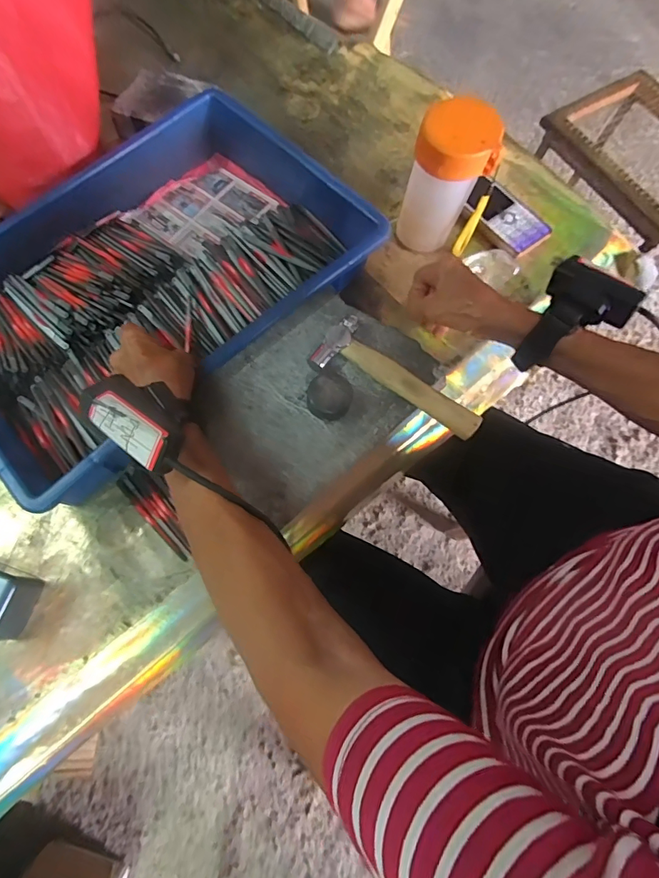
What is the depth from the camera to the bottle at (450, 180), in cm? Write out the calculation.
Edge pixels: (470, 96), (432, 253)
True size across the view: about 16.5 cm
Size in pixels = sqrt((470 - 432)^2 + (253 - 96)^2) = 162 px
Focal length: about 450 px
Distance = focal length * true size / size in pixels = 450 * 16.5 / 162 = 45.8 cm
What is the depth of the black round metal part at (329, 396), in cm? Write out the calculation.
Edge pixels: (329, 370), (329, 422)
True size across the view: about 4.5 cm
Size in pixels = 422 - 370 = 52 px
Distance = focal length * true size / size in pixels = 450 * 4.5 / 52 = 38.9 cm
